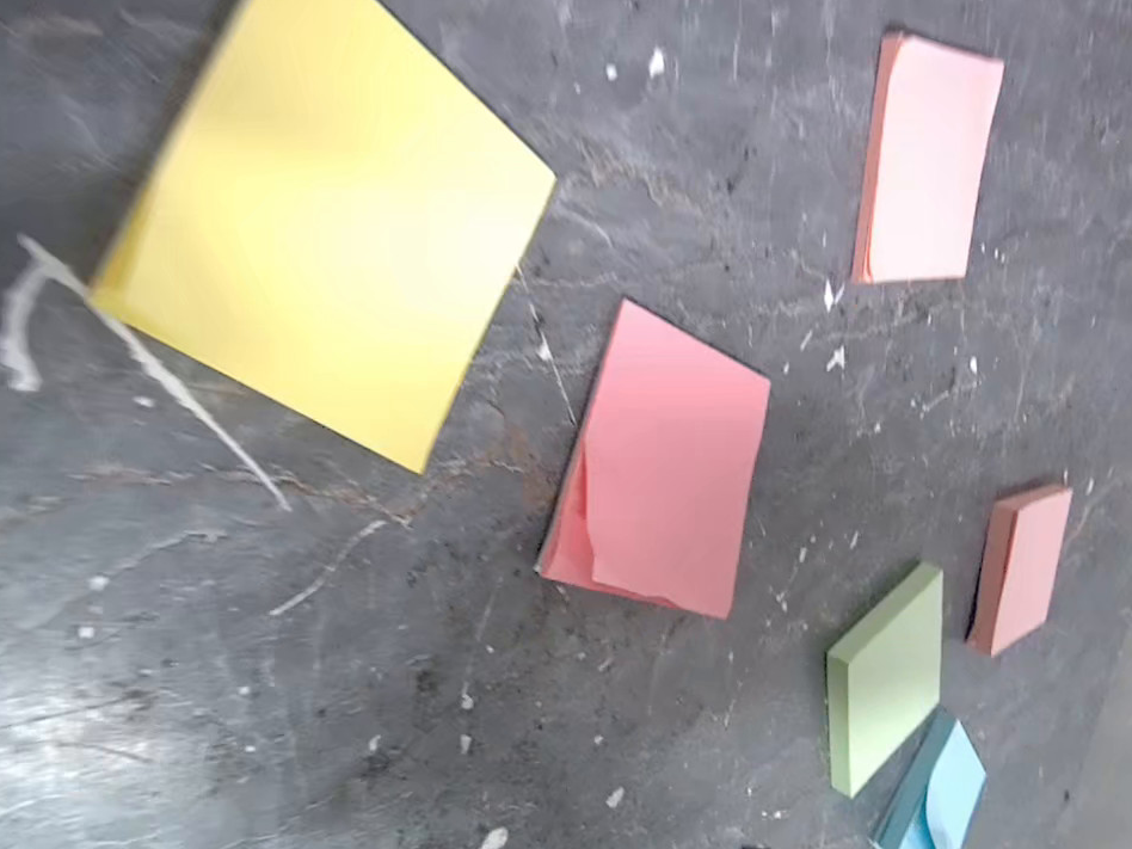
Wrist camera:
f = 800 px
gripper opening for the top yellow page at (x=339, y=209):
7.6 centimetres
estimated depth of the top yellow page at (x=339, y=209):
16.5 centimetres
